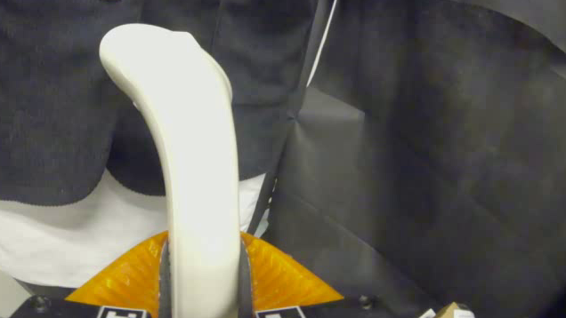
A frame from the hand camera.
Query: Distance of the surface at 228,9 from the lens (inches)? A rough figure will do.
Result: around 8 inches
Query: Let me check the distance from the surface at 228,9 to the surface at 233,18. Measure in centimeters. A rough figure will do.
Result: around 1 centimeter
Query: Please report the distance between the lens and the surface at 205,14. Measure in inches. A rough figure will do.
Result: around 7 inches
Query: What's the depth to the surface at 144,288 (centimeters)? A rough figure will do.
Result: around 9 centimeters
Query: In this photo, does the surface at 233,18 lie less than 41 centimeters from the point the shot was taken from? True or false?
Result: true
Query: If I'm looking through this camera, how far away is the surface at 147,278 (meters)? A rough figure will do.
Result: around 0.10 meters
